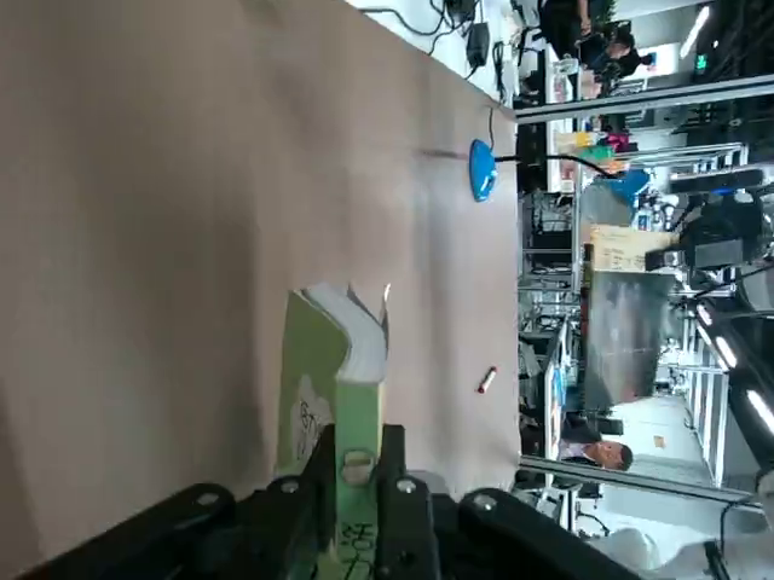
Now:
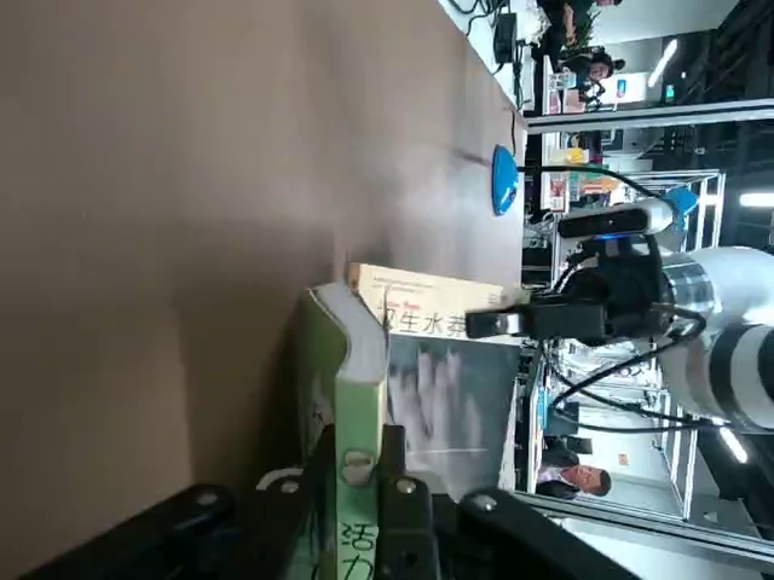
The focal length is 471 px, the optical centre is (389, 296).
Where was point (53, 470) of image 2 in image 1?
[138, 338]
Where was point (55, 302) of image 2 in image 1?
[135, 258]
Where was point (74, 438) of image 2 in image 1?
[146, 325]
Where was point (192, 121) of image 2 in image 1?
[200, 160]
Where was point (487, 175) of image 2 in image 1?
[465, 168]
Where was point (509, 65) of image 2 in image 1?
[485, 67]
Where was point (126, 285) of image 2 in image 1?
[168, 251]
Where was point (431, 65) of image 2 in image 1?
[388, 88]
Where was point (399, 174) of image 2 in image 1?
[359, 175]
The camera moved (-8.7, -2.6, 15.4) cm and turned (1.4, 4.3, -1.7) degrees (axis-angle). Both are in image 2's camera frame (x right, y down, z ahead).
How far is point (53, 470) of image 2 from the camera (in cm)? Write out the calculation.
Same point in image 1: (138, 338)
Lens distortion: small
Corrected for the turn = (138, 338) rotated by (-1.4, -4.3, 1.7) degrees = (89, 343)
Disparity in y = 343 - 470 = -127 px
Pixels from centre = 343 - 296 = 47 px
Depth = (focal length * move down - pixels from centre * move ahead) / disparity = (471 * (-2.6) - 47 * 15.4) / (-127) = (-1224.6 - 723.8) / (-127) = -1948.4 / (-127) = 15.3 cm
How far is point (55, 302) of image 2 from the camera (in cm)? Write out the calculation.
Same point in image 1: (135, 258)
Lens distortion: small
Corrected for the turn = (135, 258) rotated by (-1.4, -4.3, 1.7) degrees = (89, 260)
Disparity in y = 260 - 302 = -42 px
Pixels from centre = 260 - 296 = -36 px
Depth = (focal length * move down - pixels from centre * move ahead) / disparity = (471 * (-2.6) - (-36) * 15.4) / (-42) = (-1224.6 - (-554.4)) / (-42) = -670.2 / (-42) = 16.0 cm
